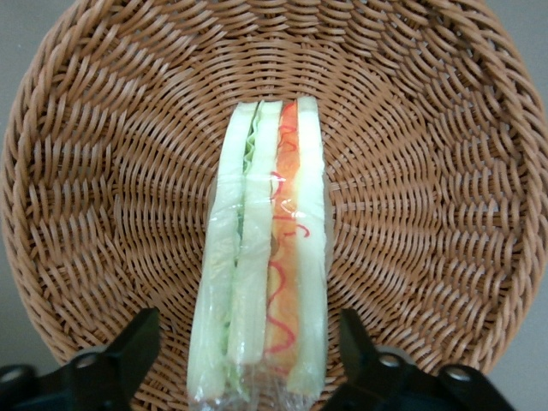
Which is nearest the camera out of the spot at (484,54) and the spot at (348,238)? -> The spot at (484,54)
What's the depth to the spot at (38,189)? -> ~185mm
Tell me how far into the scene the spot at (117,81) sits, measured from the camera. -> ~193mm
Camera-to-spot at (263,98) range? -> ~207mm
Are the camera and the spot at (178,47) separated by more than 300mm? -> No
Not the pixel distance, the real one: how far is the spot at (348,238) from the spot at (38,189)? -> ~186mm
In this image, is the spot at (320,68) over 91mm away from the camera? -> Yes
